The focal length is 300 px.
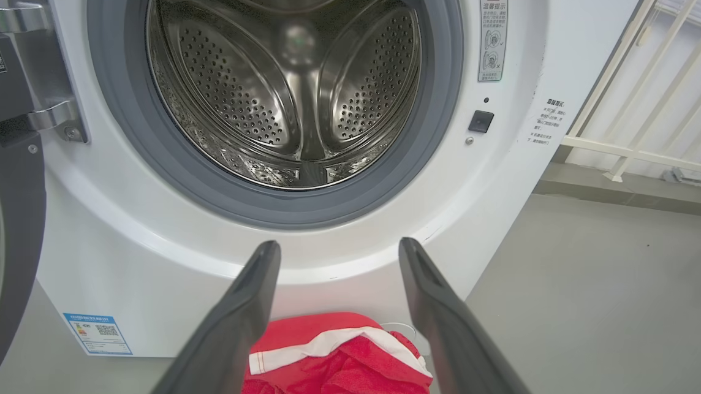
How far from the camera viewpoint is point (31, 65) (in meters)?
0.232

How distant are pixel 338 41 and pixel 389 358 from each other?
54.3 cm

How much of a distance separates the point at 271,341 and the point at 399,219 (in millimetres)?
242

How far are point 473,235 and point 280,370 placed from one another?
31.0 cm

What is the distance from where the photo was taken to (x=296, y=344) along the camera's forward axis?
1.281 feet

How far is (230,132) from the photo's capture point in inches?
26.25

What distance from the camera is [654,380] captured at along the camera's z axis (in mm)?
615

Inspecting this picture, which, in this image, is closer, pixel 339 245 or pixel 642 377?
pixel 339 245

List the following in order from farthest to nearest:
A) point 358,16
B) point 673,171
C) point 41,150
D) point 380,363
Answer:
point 673,171 → point 358,16 → point 380,363 → point 41,150

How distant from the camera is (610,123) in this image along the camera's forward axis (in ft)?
4.723

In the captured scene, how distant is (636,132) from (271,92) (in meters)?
1.789

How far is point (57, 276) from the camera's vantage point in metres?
0.353

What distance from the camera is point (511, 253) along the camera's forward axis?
0.947 meters

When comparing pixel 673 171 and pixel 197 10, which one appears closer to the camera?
pixel 197 10

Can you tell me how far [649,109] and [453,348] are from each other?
1.995m

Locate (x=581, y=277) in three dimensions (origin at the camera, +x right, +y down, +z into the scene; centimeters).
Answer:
(72.9, 25.5, 89.7)

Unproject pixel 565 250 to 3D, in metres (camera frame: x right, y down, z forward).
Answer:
(0.762, 0.189, 1.019)

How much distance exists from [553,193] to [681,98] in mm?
736

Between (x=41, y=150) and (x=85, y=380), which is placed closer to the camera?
(x=41, y=150)

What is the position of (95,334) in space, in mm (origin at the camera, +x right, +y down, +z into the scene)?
(-386, 207, 421)

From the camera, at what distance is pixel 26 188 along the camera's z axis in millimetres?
236

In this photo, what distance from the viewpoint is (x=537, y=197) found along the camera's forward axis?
134.1 cm

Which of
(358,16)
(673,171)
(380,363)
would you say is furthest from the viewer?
(673,171)
